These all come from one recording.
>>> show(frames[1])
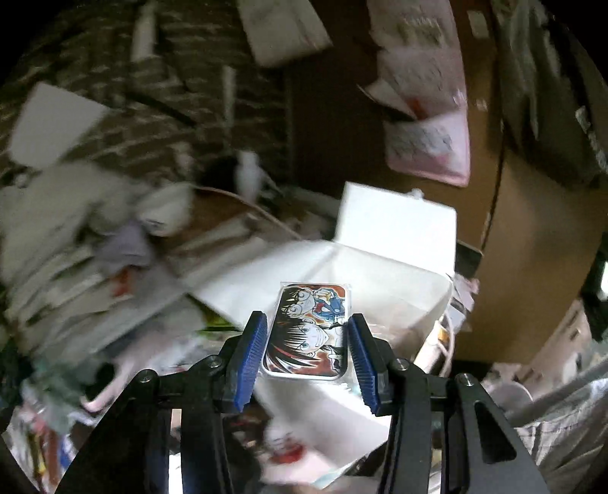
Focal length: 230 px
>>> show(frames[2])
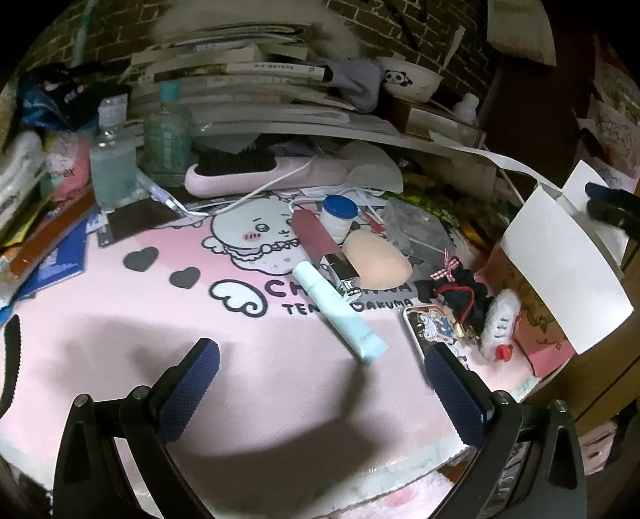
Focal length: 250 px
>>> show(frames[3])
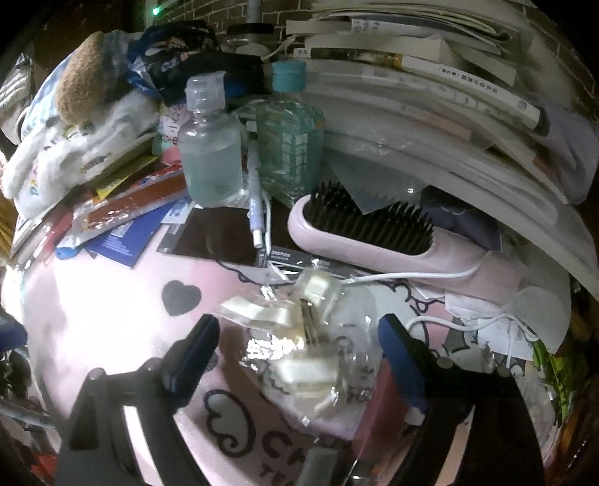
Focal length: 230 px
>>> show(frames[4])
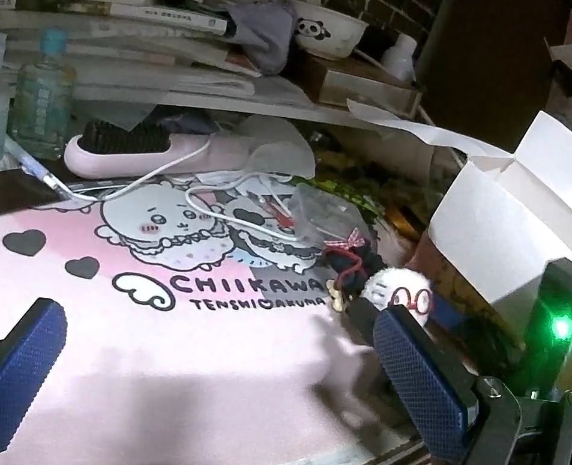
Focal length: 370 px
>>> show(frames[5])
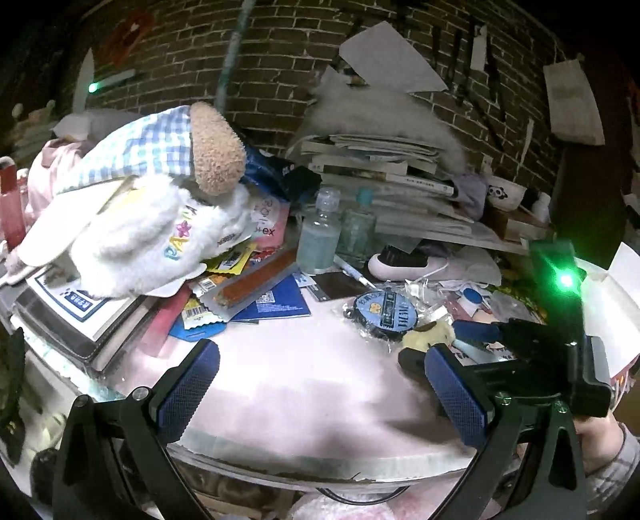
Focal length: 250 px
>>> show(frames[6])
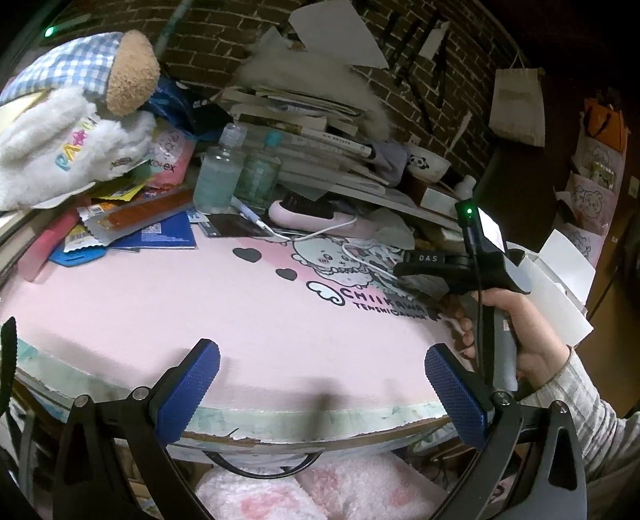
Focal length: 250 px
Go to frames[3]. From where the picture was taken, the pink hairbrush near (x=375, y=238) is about 13.3 centimetres away.
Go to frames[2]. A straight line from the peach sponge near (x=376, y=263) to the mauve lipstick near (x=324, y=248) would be 4.3 centimetres long.
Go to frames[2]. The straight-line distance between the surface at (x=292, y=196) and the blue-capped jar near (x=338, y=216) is 9.0 centimetres.
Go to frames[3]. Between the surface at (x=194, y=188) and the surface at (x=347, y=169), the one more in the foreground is the surface at (x=347, y=169).
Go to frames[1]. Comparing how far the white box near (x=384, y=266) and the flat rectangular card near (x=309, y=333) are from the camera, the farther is the white box.
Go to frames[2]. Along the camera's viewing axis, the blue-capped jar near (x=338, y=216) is 19.4 centimetres out.
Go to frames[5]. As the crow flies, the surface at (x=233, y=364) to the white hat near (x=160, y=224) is 11.9 centimetres.
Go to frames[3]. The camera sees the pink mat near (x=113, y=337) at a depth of 10.8 centimetres.
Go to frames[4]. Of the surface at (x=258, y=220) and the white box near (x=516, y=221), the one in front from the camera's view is the white box near (x=516, y=221).
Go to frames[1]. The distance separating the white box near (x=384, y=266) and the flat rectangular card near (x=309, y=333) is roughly 16.6 centimetres.
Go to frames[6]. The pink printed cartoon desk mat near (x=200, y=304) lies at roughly 15.4 centimetres from the camera.
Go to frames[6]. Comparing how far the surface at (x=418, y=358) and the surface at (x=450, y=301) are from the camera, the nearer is the surface at (x=418, y=358).
